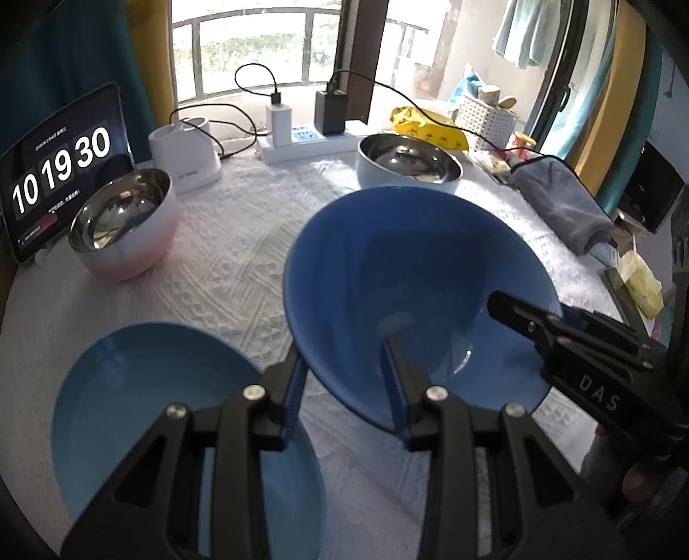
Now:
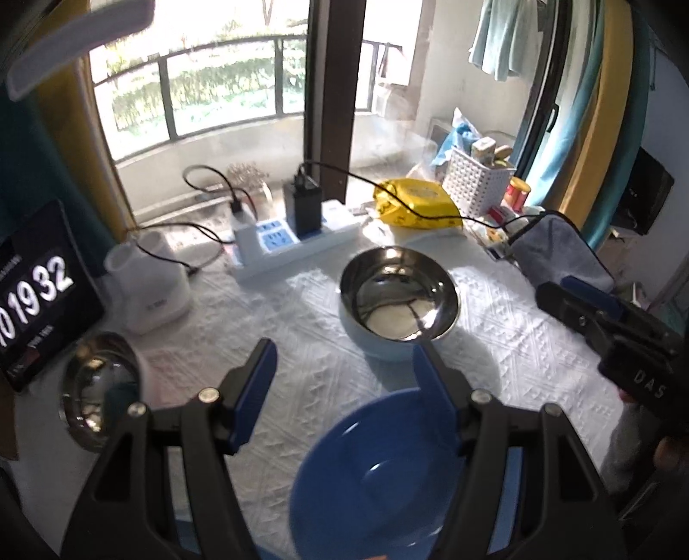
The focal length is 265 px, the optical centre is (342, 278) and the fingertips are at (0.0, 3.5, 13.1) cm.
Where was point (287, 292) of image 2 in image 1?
[309, 171]
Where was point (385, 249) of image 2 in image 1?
[399, 136]
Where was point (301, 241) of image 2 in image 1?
[326, 138]
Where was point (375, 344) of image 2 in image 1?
[387, 179]
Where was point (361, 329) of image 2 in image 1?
[376, 166]
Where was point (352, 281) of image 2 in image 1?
[370, 147]
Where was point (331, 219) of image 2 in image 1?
[353, 129]
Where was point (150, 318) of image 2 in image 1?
[180, 184]
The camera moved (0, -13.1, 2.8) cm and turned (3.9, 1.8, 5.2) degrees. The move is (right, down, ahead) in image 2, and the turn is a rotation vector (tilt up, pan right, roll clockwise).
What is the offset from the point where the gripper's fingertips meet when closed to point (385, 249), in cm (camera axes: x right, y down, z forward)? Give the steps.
Match in image 1: (399, 136)
Lens distortion: too large to triangulate
Depth by eye ~ 27.4 cm
Right of the camera = (x - centre x) * depth / focal length = (385 - 342) * 27.4 / 265 = 4.4 cm
Down from the camera = (y - centre y) * depth / focal length = (249 - 278) * 27.4 / 265 = -3.0 cm
From the fingertips = (right, down, depth) - fingertips = (4.4, -3.0, 27.4) - (0.0, 3.5, 13.1) = (4.4, -6.5, 14.3) cm
Between the fingers? no
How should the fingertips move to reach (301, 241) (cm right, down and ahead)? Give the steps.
Match in image 1: (326, 138)
Lens distortion: too large to triangulate
Depth by eye ~ 33.4 cm
Right of the camera = (x - centre x) * depth / focal length = (301 - 342) * 33.4 / 265 = -5.2 cm
Down from the camera = (y - centre y) * depth / focal length = (241 - 278) * 33.4 / 265 = -4.7 cm
From the fingertips = (right, down, depth) - fingertips = (-5.2, -4.7, 33.4) - (0.0, 3.5, 13.1) = (-5.2, -8.2, 20.3) cm
Between the fingers? no
